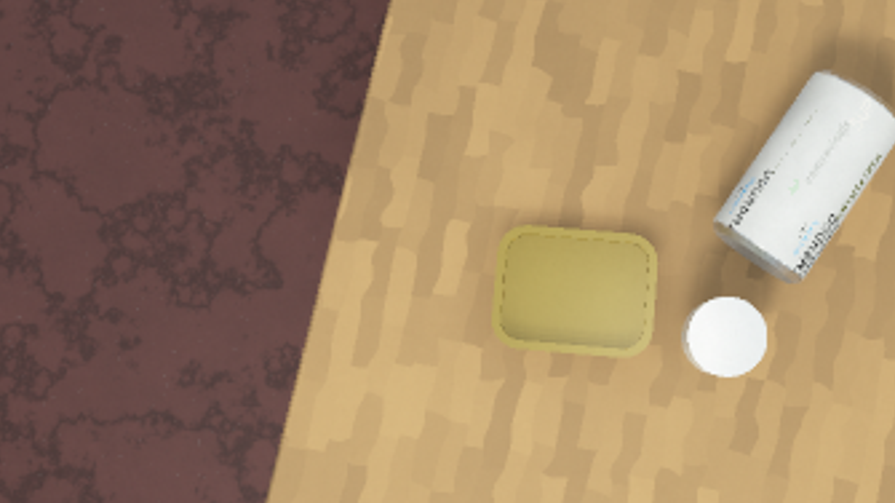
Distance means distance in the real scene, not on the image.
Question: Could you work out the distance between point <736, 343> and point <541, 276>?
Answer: 142 mm

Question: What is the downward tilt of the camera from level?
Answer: 84 degrees

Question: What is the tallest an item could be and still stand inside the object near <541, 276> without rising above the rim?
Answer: 8 mm

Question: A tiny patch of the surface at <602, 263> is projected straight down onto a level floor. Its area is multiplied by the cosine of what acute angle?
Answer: 0 degrees

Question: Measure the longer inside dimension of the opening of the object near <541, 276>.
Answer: 91 mm

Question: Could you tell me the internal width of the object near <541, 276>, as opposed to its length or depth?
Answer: 67 mm

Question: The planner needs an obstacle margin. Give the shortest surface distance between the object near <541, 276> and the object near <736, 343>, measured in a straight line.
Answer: 19 mm

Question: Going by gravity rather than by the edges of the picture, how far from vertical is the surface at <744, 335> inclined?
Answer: 90 degrees

